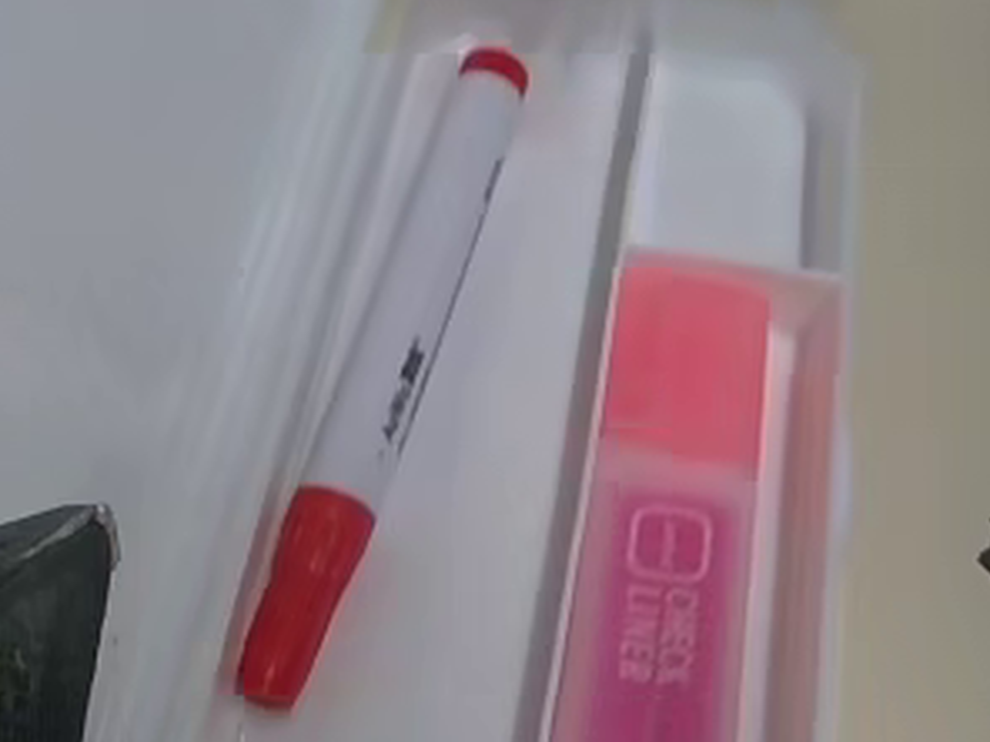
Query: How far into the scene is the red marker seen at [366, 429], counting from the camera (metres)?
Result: Around 0.214 metres.
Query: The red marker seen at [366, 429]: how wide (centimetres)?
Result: Close to 1.3 centimetres.
